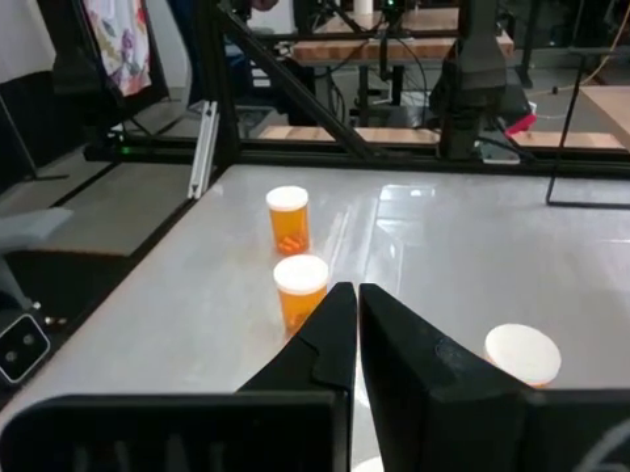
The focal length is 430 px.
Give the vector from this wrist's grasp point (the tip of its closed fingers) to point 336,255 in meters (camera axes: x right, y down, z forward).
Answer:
(0.012, 0.004, 0.374)

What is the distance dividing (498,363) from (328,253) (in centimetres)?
25.1

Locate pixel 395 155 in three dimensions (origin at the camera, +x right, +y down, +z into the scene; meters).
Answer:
(0.124, -0.124, 0.650)

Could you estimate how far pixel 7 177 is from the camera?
2.84 metres

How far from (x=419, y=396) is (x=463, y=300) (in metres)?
0.37

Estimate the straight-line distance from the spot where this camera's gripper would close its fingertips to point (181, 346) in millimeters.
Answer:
316

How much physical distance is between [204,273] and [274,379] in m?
0.43

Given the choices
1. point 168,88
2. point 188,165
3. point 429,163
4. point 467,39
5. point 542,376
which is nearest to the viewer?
point 542,376

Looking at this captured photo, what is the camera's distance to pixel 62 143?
3226 mm

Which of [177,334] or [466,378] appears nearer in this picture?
[466,378]

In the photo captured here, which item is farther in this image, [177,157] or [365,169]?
[177,157]

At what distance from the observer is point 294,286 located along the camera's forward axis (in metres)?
0.34

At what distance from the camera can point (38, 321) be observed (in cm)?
37.1

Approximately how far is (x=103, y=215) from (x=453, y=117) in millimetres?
2272

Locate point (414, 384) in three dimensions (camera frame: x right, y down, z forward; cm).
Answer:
(1.5, 2.2, 6.3)

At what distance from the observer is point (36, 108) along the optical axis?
2999 mm

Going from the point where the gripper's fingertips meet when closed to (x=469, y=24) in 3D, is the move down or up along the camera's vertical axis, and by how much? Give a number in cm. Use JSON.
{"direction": "up", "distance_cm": 28.4}

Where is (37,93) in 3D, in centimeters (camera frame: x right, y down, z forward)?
(-195.1, -100.2, 300.1)

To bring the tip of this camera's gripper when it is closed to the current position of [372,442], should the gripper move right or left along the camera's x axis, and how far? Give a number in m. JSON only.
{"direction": "right", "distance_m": 0.027}

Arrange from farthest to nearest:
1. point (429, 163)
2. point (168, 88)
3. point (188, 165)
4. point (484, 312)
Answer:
point (168, 88), point (188, 165), point (429, 163), point (484, 312)

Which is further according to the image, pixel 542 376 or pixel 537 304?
pixel 537 304

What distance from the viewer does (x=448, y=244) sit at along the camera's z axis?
483 millimetres

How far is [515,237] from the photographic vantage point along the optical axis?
48.2cm

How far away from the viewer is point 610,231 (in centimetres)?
47.8

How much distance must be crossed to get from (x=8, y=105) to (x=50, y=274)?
1.58 meters

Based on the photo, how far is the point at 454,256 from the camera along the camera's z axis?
0.46 meters

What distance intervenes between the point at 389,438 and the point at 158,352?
1.136 feet
